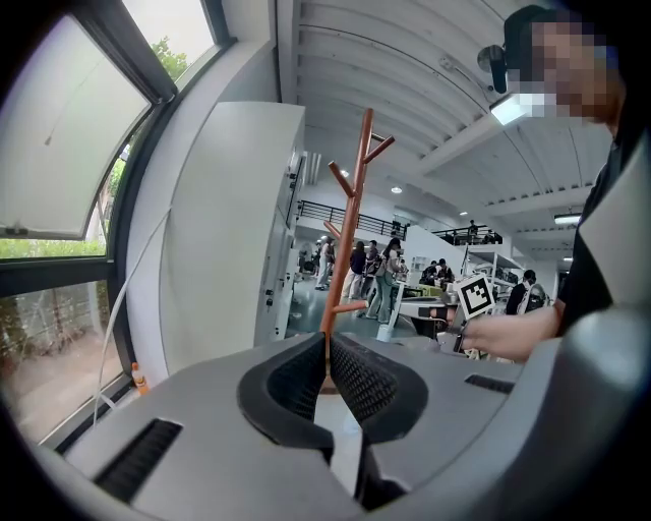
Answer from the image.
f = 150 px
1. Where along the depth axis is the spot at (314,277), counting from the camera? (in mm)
5415
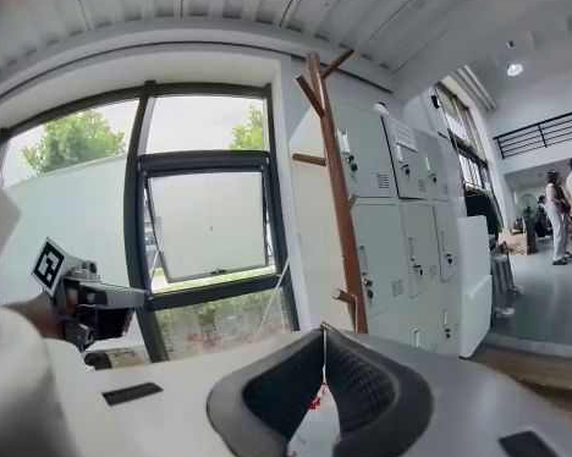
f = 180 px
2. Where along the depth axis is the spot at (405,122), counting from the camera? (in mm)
820
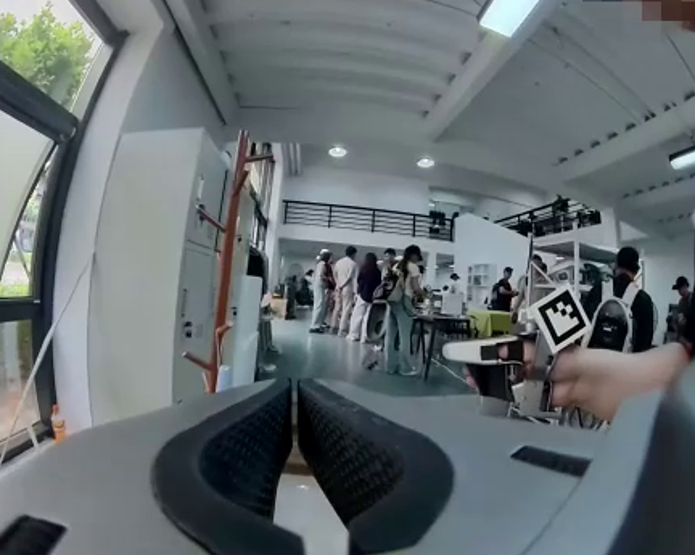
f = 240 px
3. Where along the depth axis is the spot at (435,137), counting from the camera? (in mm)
2315
